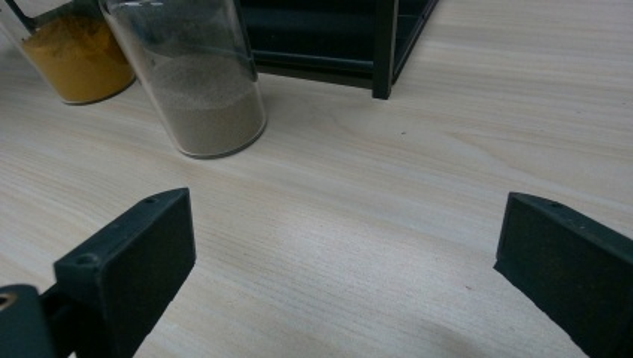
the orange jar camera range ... 26.7 centimetres
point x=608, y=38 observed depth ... 30.1 centimetres
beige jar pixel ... x=199, y=82
